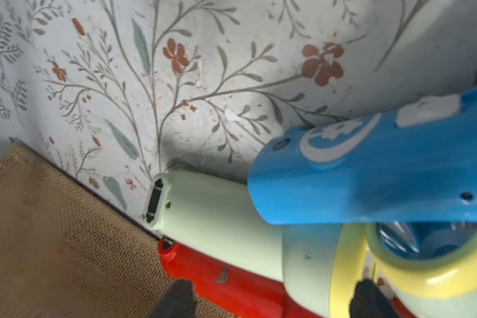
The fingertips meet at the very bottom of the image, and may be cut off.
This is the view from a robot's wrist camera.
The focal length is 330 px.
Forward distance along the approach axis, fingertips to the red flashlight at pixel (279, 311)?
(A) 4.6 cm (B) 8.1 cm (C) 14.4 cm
A
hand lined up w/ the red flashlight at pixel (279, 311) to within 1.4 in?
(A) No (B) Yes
A
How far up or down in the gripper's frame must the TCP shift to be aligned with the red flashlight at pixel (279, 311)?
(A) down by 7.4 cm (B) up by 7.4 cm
A
